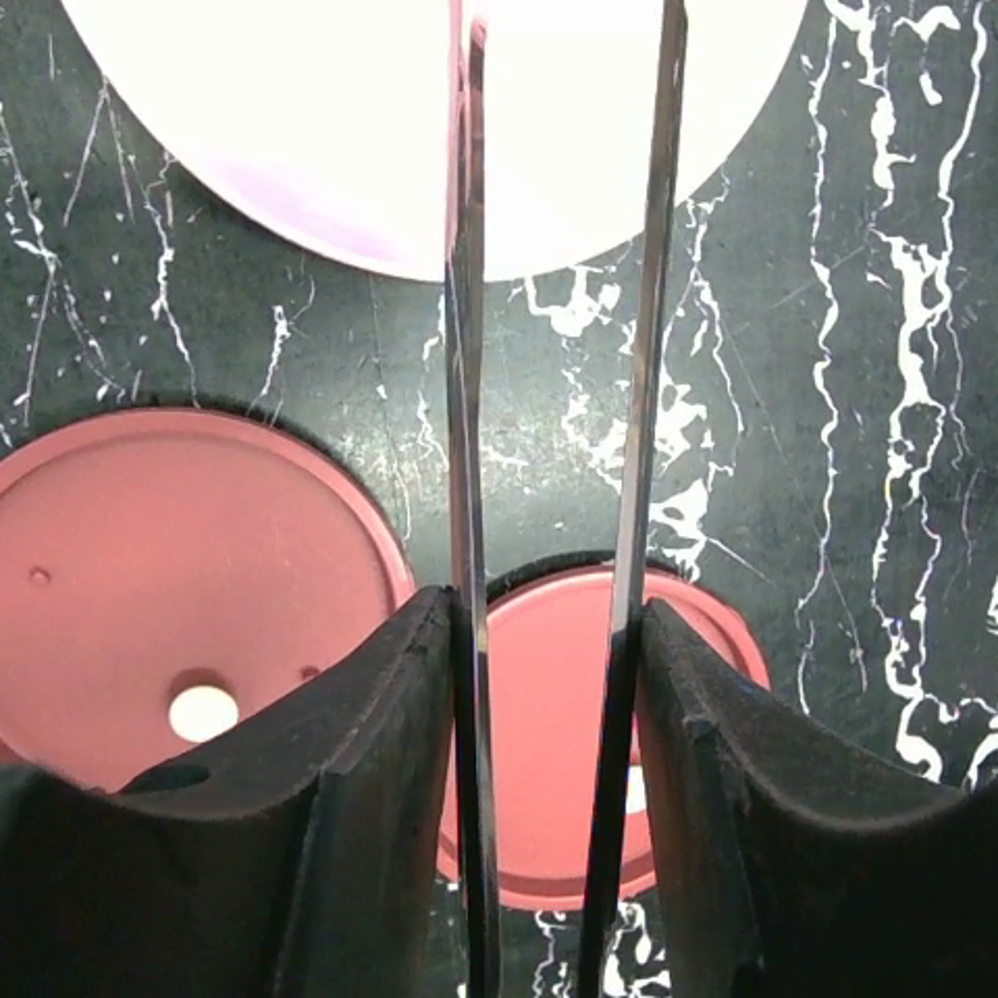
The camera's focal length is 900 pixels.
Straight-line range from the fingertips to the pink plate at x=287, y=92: 171 millimetres.
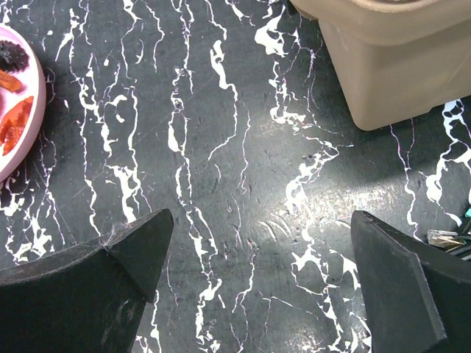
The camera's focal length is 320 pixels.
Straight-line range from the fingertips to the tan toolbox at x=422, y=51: 110 millimetres.
